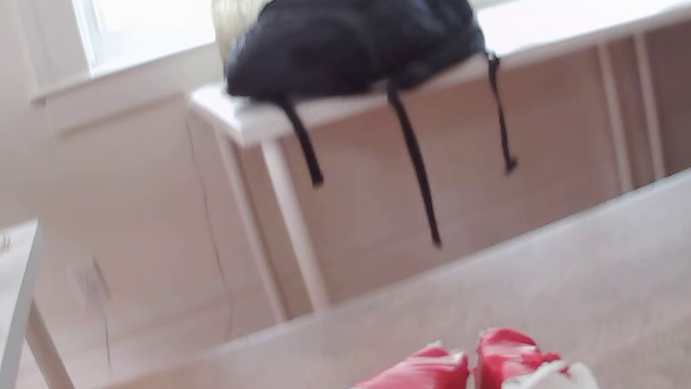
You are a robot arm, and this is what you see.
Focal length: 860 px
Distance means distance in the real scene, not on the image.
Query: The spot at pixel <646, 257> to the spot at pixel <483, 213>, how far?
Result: 1.64 m
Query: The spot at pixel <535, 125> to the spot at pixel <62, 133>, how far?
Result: 1.17 m
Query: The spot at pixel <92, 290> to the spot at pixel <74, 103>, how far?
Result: 0.44 m
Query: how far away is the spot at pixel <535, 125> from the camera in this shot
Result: 2.15 m
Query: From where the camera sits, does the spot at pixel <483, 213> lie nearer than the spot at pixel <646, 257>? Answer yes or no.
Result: no
